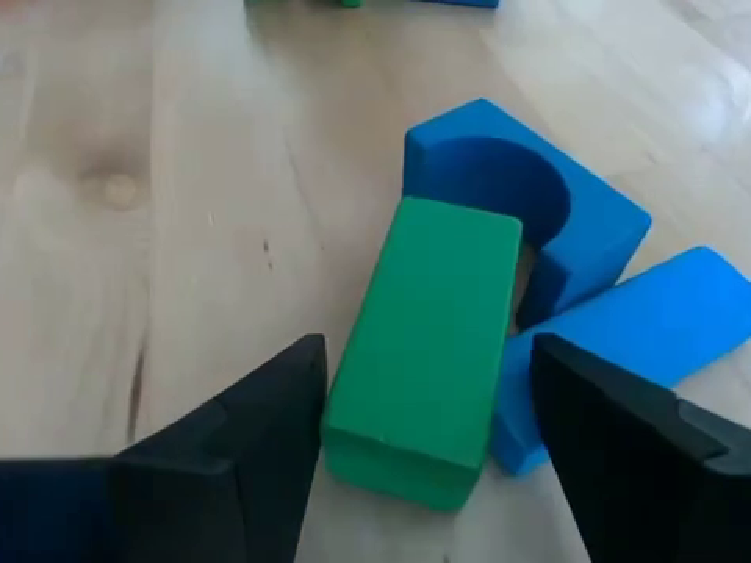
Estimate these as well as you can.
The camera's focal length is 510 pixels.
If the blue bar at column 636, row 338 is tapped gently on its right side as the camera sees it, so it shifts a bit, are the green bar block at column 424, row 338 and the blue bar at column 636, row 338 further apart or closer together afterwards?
closer together
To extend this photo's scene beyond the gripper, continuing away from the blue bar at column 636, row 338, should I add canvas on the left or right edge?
left
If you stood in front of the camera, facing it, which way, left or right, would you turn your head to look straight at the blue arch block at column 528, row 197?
left
